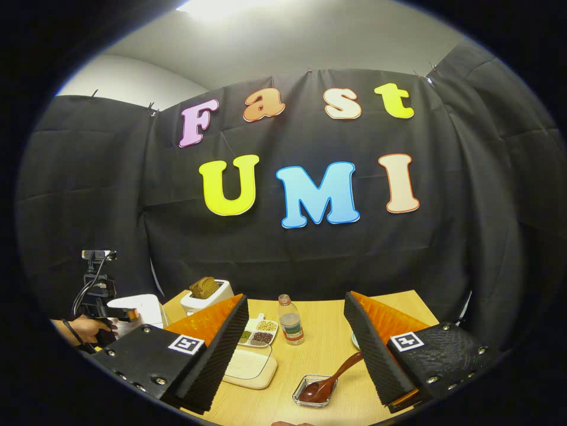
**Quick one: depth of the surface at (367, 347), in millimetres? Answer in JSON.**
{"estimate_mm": 75}

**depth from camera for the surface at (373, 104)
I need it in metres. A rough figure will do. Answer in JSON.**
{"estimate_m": 0.76}

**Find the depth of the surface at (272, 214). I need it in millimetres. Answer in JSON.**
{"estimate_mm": 852}

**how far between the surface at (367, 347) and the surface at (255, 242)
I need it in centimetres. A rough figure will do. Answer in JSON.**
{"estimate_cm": 81}

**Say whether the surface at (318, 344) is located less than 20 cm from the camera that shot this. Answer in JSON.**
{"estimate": false}

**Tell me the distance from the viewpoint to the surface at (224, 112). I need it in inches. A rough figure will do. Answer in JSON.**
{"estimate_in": 36}

